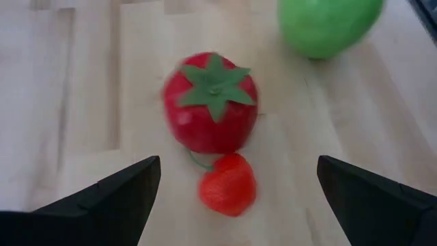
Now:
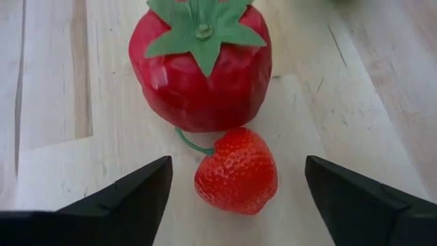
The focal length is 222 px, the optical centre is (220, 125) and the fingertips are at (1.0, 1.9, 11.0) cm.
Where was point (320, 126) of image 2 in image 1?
[291, 153]
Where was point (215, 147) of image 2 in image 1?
[214, 166]
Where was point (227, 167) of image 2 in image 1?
[222, 180]
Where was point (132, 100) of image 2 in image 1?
[152, 123]
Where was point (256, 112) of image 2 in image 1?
[245, 142]
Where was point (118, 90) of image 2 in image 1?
[142, 114]
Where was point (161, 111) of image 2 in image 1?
[180, 138]
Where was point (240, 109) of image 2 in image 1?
[235, 141]
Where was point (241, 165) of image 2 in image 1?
[232, 180]
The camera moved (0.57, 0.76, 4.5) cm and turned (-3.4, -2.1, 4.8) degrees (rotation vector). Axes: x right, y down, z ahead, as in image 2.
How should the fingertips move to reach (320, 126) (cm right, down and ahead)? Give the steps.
Match in image 1: (291, 153)
Lens distortion: small
Without the rotation = (291, 153) rotated by (3.4, 2.1, -4.8) degrees = (301, 134)
Parallax in x = 301 - 320 = -19 px
Pixels from centre = 301 - 220 = 81 px
Depth = (focal length · move right - pixels from centre · move ahead) / parallax = (222 · 0.57 - 81 · 4.5) / (-19) = (126.54 - 364.5) / (-19) = -237.96 / (-19) = 12.5 cm
Right of the camera = (x - centre x) · depth / focal length = (320 - 220) · 12.5 / 222 = 5.6 cm
Down from the camera = (y - centre y) · depth / focal length = (126 - 125) · 12.5 / 222 = 0.1 cm
From the fingertips = (right, down, depth) - fingertips = (5.6, 0.1, 12.5) - (1.0, 1.9, 11.0) = (4.6, -1.8, 1.5) cm
If I closed now, would that point be between the fingertips? no
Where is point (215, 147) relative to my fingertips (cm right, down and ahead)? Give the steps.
Match in image 1: (214, 166)
Lens distortion: small
Without the rotation = (214, 166) rotated by (3.4, 2.1, -4.8) degrees = (225, 153)
Parallax in x = 225 - 215 = 10 px
Pixels from centre = 225 - 220 = 5 px
Depth = (focal length · move right - pixels from centre · move ahead) / parallax = (222 · 0.57 - 5 · 4.5) / 10 = (126.54 - 22.5) / 10 = 104.04 / 10 = 10.4 cm
Right of the camera = (x - centre x) · depth / focal length = (215 - 220) · 10.4 / 222 = -0.2 cm
Down from the camera = (y - centre y) · depth / focal length = (147 - 125) · 10.4 / 222 = 1.0 cm
From the fingertips = (right, down, depth) - fingertips = (-0.2, 1.0, 10.4) - (1.0, 1.9, 11.0) = (-1.2, -0.9, -0.6) cm
If I closed now, would that point be between the fingertips? yes
